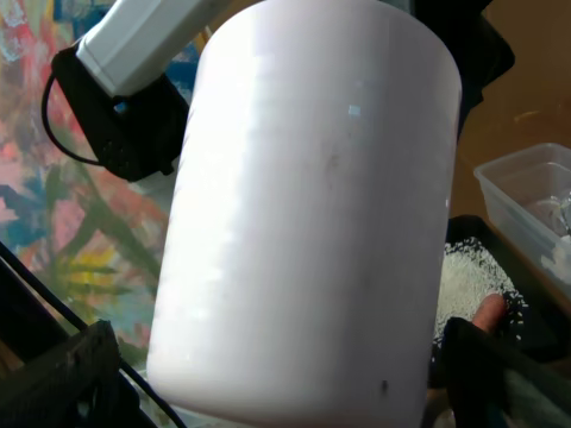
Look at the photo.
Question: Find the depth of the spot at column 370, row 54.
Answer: 7.4 cm or so.

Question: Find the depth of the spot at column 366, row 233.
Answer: 6.8 cm or so.

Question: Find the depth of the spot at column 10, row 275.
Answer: 16.7 cm or so.

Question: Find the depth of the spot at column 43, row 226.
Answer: 113.6 cm or so.

